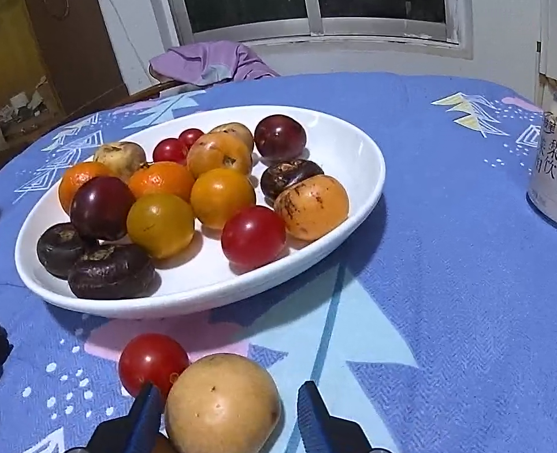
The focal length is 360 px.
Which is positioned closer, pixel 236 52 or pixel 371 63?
pixel 236 52

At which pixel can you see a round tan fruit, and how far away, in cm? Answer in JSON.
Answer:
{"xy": [222, 412], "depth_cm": 10.2}

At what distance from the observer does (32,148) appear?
0.532 meters

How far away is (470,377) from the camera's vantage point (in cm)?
12.9

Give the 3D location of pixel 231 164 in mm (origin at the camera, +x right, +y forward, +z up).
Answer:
(-30, 235, 42)

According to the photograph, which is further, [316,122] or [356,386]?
[316,122]

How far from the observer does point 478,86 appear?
1.502 ft

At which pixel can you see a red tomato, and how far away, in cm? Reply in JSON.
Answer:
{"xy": [151, 362], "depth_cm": 12.5}

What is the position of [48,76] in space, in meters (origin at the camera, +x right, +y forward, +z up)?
(-0.736, 0.953, 0.559)

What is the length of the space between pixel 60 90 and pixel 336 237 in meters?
1.249

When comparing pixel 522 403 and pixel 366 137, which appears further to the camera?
pixel 366 137

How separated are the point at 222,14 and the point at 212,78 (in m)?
0.525

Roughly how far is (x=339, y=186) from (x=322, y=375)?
92 mm

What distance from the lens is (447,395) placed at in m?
0.124

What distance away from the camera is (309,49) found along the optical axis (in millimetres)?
1226

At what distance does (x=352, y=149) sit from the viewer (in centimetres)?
24.9

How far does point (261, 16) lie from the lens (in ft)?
4.237

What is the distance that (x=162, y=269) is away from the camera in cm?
19.0

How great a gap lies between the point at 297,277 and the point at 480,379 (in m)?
0.106
